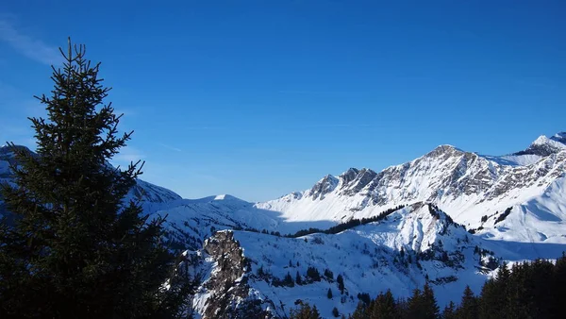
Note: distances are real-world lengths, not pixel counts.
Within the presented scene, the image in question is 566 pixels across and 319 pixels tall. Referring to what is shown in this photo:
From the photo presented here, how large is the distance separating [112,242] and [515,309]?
4897 cm

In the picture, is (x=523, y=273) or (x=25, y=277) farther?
(x=523, y=273)

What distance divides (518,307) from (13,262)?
51.6 metres

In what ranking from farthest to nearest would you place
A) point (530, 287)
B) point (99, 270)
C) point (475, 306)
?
point (475, 306)
point (530, 287)
point (99, 270)

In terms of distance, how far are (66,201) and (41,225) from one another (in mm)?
944

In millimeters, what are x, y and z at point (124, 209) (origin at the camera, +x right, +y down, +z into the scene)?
(-4917, 1541, 13094)

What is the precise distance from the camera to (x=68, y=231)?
11.2m

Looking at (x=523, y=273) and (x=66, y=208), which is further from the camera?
(x=523, y=273)

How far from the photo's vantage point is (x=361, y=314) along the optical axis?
6397 centimetres

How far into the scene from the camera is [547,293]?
5075 cm

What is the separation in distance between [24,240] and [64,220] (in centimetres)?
196

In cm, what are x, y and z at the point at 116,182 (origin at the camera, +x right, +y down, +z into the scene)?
(-516, 72, 1303)

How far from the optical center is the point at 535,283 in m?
50.3

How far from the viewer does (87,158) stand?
12.5m

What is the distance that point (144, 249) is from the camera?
40.7 ft

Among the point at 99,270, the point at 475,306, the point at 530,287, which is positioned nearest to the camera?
the point at 99,270

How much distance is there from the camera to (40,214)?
11.8m

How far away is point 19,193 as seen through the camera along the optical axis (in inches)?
474

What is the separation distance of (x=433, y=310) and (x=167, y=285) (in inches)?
2240

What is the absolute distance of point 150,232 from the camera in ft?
42.7

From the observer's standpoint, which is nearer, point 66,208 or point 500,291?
point 66,208

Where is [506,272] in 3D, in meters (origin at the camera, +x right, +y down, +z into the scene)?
(29.84, 15.08, 56.28)

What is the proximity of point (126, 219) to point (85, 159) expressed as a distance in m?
2.17
